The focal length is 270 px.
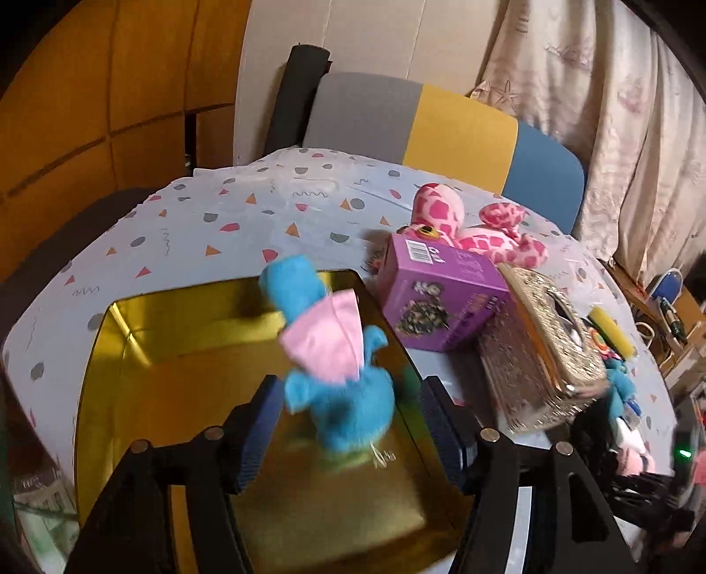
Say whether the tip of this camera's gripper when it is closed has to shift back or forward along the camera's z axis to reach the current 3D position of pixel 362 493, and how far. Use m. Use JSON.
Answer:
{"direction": "forward", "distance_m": 0.045}

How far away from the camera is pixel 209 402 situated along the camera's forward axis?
20.7 centimetres

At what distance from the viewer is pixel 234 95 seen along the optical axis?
928mm

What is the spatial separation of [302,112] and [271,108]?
1.005 ft

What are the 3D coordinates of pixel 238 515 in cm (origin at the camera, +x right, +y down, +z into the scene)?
(-8.4, 15.5, 14.6)

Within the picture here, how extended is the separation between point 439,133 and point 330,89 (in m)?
0.428

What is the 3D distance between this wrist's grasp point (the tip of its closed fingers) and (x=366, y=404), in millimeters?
51

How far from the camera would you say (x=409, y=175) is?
2.153 ft

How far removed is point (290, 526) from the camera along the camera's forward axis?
14.7cm

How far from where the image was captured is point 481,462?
64 millimetres

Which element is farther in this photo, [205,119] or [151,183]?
[205,119]

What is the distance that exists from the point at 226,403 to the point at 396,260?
0.193 meters

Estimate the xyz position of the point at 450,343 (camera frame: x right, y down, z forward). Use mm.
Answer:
(109, 38, 277)

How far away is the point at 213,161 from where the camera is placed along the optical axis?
3.363 feet

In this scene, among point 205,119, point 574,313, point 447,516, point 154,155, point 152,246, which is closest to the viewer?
point 447,516

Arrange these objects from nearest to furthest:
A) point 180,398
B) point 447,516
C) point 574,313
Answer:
point 447,516, point 180,398, point 574,313

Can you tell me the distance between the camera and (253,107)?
0.995 meters

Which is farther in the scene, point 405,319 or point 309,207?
point 309,207

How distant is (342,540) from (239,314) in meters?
0.234

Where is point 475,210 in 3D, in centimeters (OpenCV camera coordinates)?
(33.3, -26.0, 63.0)

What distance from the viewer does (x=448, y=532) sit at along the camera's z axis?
151mm

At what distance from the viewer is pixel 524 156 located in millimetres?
709

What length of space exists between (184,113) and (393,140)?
823mm

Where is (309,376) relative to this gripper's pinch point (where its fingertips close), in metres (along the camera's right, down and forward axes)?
(-0.027, 0.010, 0.043)

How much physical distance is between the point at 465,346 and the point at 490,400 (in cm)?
6.9

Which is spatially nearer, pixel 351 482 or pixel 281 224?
pixel 351 482

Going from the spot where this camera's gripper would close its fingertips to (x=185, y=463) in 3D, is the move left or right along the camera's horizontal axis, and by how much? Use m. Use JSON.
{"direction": "left", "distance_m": 0.047}
